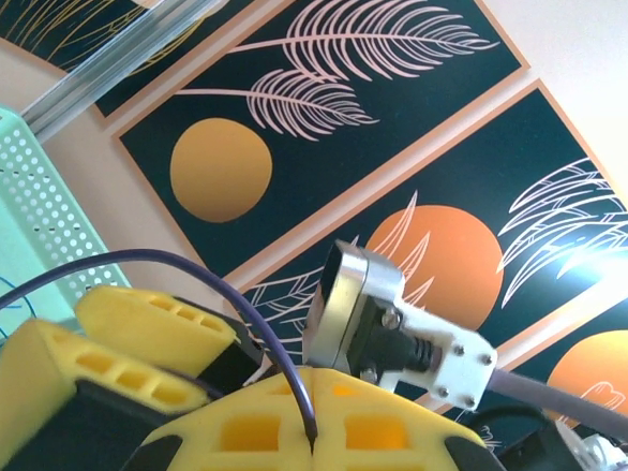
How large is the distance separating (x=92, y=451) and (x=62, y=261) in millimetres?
500

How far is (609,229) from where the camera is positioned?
2.184ft

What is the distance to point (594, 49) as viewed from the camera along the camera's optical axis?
65.8 centimetres

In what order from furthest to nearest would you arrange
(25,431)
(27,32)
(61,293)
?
(27,32) > (61,293) > (25,431)

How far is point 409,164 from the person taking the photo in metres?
0.69

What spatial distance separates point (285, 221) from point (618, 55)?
58.0 centimetres

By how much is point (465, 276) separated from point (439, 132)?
23.6cm

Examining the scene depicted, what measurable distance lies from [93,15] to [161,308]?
63.2 cm

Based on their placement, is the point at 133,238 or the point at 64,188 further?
the point at 133,238

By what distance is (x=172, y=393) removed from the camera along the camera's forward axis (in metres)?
0.12

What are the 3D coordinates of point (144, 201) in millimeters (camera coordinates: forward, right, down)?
(735, -297, -60)

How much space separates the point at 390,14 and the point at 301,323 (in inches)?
20.78

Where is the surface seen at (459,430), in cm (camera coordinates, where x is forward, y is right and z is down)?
(6.6, 2.3, 3.0)

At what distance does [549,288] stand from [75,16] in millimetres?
830

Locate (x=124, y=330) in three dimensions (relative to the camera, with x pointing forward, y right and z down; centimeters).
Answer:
(17.1, -7.7, 3.9)

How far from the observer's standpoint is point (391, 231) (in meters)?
0.70

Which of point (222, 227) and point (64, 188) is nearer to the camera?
point (64, 188)

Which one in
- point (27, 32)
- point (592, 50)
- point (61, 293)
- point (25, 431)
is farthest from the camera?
point (592, 50)

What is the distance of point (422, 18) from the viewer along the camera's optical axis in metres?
0.68

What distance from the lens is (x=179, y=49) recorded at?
720 mm

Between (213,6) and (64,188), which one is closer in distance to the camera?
(64,188)

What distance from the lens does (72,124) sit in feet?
2.43

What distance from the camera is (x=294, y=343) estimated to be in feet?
2.36
